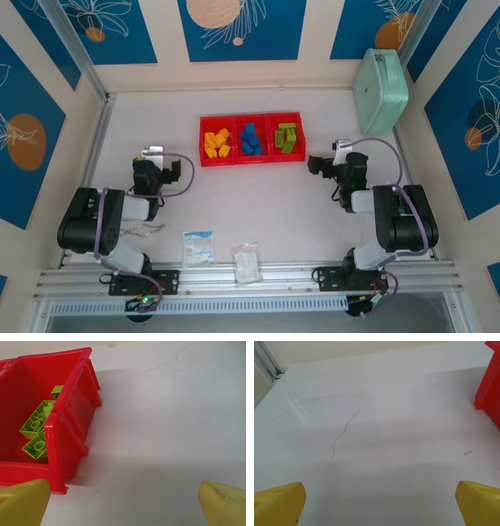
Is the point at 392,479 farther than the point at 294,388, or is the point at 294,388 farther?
the point at 294,388

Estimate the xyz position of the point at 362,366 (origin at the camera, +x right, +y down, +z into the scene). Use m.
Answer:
(-0.033, -0.155, 0.348)

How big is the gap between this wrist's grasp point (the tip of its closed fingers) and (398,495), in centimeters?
6.7

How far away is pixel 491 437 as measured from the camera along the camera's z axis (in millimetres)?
181

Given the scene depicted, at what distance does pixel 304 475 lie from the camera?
181 mm

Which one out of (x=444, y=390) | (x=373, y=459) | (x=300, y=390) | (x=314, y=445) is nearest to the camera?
(x=373, y=459)

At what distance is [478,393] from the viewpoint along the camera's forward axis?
206 mm

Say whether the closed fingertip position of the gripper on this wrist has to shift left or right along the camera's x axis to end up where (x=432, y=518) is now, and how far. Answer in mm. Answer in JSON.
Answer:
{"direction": "right", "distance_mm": 48}

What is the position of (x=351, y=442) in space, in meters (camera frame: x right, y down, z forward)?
(-0.035, 0.012, 0.205)

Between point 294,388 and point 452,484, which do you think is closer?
point 452,484

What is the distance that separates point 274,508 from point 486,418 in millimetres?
240

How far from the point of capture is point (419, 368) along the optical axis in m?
0.31

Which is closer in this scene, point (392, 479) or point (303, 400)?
point (392, 479)

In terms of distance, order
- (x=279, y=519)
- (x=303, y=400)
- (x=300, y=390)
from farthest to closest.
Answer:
(x=300, y=390)
(x=303, y=400)
(x=279, y=519)

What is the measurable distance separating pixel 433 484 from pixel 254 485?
8.14 inches

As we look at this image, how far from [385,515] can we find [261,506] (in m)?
0.11

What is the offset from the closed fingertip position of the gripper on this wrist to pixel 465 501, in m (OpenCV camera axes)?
(0.048, 0.003, -0.010)

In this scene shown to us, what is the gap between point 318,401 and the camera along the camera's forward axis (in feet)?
0.92

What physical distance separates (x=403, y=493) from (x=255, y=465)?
0.20 metres

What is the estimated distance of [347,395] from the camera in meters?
0.28

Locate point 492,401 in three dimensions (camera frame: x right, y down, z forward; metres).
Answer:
(0.146, -0.040, 0.189)

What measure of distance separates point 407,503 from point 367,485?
1.76 inches

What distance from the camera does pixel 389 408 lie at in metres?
0.24

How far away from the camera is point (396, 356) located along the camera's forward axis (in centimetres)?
36.0

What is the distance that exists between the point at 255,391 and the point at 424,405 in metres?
0.40

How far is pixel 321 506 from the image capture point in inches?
6.08

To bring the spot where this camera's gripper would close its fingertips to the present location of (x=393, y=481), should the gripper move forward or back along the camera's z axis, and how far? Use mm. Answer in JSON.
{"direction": "forward", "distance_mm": 68}
